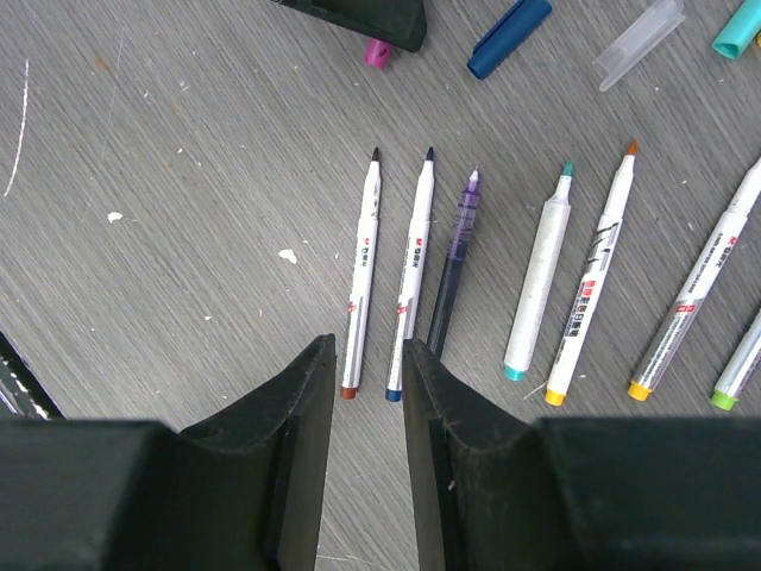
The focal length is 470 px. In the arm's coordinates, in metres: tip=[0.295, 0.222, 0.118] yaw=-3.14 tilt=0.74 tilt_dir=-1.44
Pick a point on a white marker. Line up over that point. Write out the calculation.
White marker: pixel (609, 226)
Spot straight below the gripper: (393, 295)
Error right in the image ≈ 0.104 m
Error up in the image ≈ 0.037 m
Image right, in the arm's axes = (cos(yaw), sin(yaw)) = (cos(-3.14), sin(-3.14)) = (-1.000, -0.002)
Image up, in the arm's axes = (-sin(yaw), cos(yaw)) = (0.002, -1.000)
Move = error right × image right + error up × image up = 0.104 × (-1.000, -0.002) + 0.037 × (0.002, -1.000) = (-0.104, -0.037) m
Target = tip + move = (0.295, 0.222) + (-0.104, -0.037) = (0.191, 0.185) m
Distance to move = √((-0.104)² + (-0.037)²) = 0.110 m
Lined up already (within 0.02 m)? 0.110 ≥ 0.02, so no
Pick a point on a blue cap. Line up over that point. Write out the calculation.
Blue cap: pixel (519, 30)
Spot straight below the gripper: (393, 295)
Error right in the image ≈ 0.058 m
Error up in the image ≈ 0.126 m
Image right, in the arm's axes = (cos(yaw), sin(yaw)) = (cos(-3.14), sin(-3.14)) = (-1.000, -0.002)
Image up, in the arm's axes = (-sin(yaw), cos(yaw)) = (0.002, -1.000)
Move = error right × image right + error up × image up = 0.058 × (-1.000, -0.002) + 0.126 × (0.002, -1.000) = (-0.058, -0.126) m
Target = tip + move = (0.295, 0.222) + (-0.058, -0.126) = (0.237, 0.096) m
Distance to move = √((-0.058)² + (-0.126)²) = 0.139 m
Lined up already (within 0.02 m)? 0.139 ≥ 0.02, so no
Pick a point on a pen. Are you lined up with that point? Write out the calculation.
Pen: pixel (651, 369)
Spot straight below the gripper: (393, 295)
Error right in the image ≈ 0.130 m
Error up in the image ≈ -0.033 m
Image right, in the arm's axes = (cos(yaw), sin(yaw)) = (cos(-3.14), sin(-3.14)) = (-1.000, -0.002)
Image up, in the arm's axes = (-sin(yaw), cos(yaw)) = (0.002, -1.000)
Move = error right × image right + error up × image up = 0.130 × (-1.000, -0.002) + (-0.033) × (0.002, -1.000) = (-0.130, 0.033) m
Target = tip + move = (0.295, 0.222) + (-0.130, 0.033) = (0.165, 0.255) m
Distance to move = √((-0.130)² + 0.033²) = 0.134 m
Lined up (within 0.02 m)? 0.134 ≥ 0.02, so no
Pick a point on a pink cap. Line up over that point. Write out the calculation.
Pink cap: pixel (378, 50)
Spot straight below the gripper: (393, 295)
Error right in the image ≈ -0.007 m
Error up in the image ≈ 0.121 m
Image right, in the arm's axes = (cos(yaw), sin(yaw)) = (cos(-3.14), sin(-3.14)) = (-1.000, -0.002)
Image up, in the arm's axes = (-sin(yaw), cos(yaw)) = (0.002, -1.000)
Move = error right × image right + error up × image up = -0.007 × (-1.000, -0.002) + 0.121 × (0.002, -1.000) = (0.007, -0.121) m
Target = tip + move = (0.295, 0.222) + (0.007, -0.121) = (0.302, 0.101) m
Distance to move = √(0.007² + (-0.121)²) = 0.121 m
Lined up already (within 0.02 m)? 0.121 ≥ 0.02, so no
